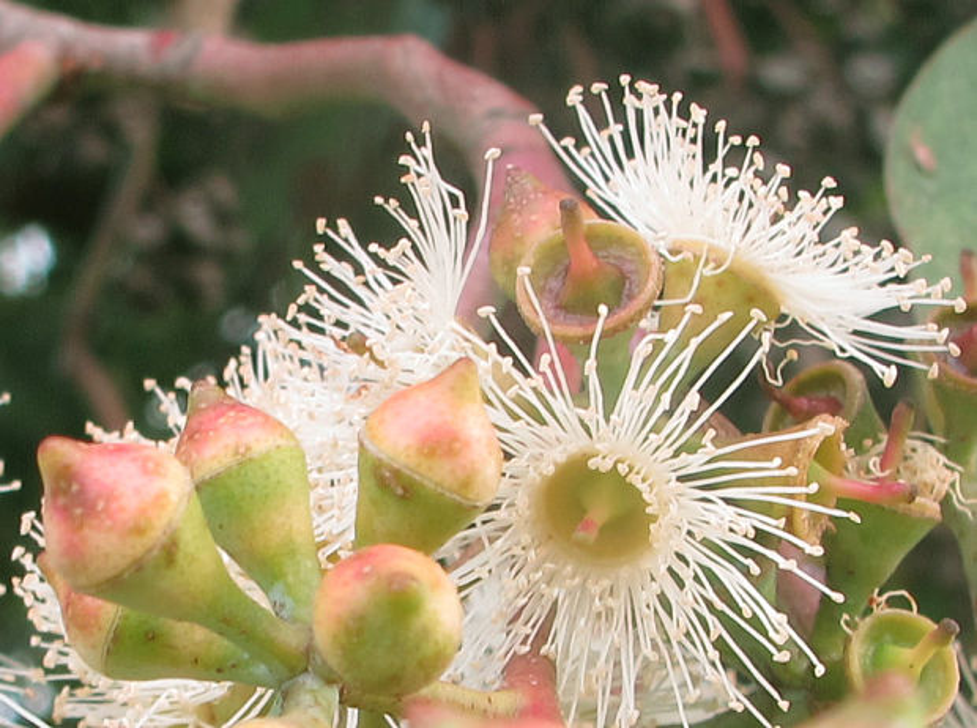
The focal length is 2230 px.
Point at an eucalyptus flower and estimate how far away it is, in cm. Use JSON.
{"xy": [360, 333], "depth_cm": 14.3}
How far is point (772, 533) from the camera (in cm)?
12.6
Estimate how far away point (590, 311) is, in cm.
12.8
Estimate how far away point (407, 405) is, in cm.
11.0
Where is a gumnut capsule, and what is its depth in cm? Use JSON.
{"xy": [148, 544], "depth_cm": 10.6}
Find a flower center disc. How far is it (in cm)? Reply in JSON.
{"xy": [593, 512], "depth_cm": 12.9}
